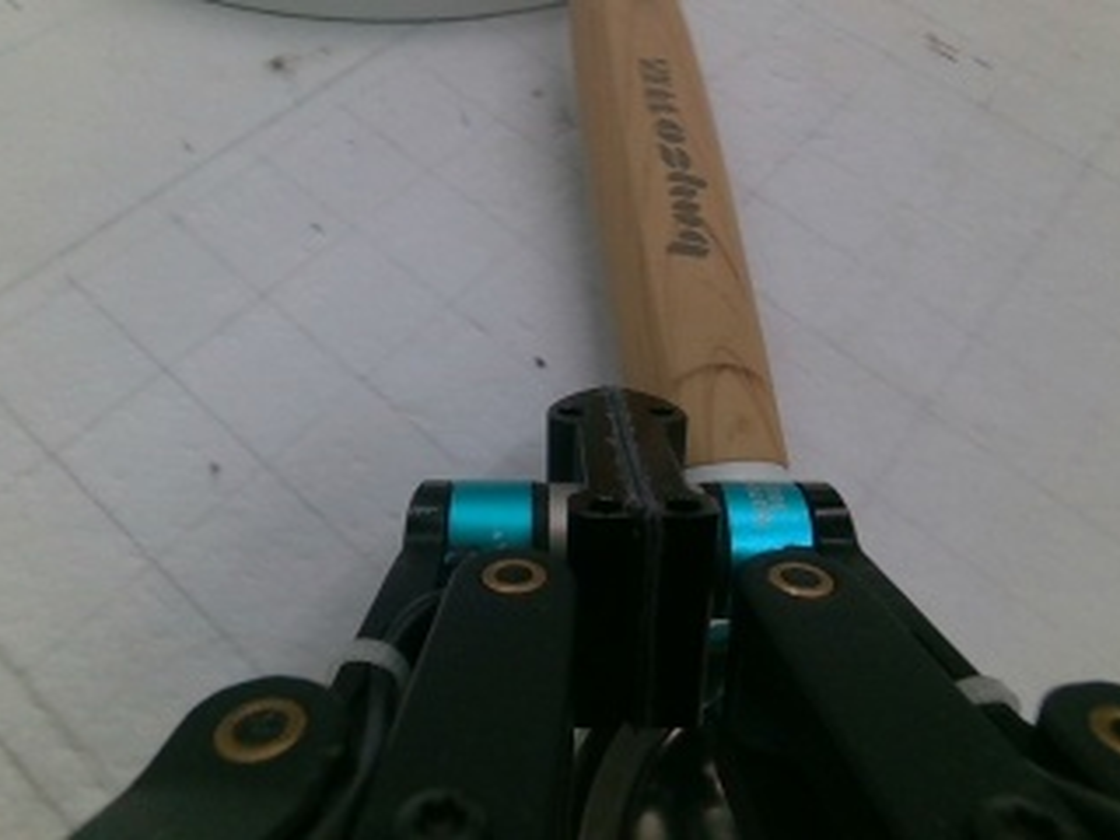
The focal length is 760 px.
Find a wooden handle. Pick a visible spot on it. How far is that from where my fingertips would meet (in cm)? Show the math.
Where the fingertips would meet: at (600, 470), depth: about 11.4 cm
Wooden handle: at (666, 215), depth: about 12.4 cm
Forward = object depth - fingertip depth = 12.4 - 11.4 = 1.0 cm
Right of the fingertips: about 1.2 cm
Down from the fingertips: about -4.1 cm
Distance = sqrt(forward^2 + right^2 + down^2) = sqrt(1.0^2 + 1.2^2 + (-4.1)^2) = 4.4 cm
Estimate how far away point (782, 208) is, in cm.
14.7
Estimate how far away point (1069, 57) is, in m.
0.178
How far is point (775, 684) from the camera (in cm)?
6.3
